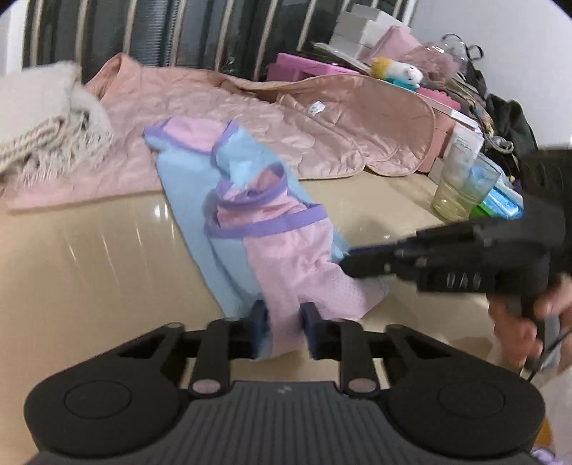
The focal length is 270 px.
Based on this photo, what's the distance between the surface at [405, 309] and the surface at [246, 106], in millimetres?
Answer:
Close to 511 mm.
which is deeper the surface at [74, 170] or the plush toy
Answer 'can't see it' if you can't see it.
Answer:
The plush toy is further away.
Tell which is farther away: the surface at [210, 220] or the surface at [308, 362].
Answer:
The more distant is the surface at [210, 220].
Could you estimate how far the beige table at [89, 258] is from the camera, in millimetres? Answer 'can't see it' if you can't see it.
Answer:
Depth: 174 mm.
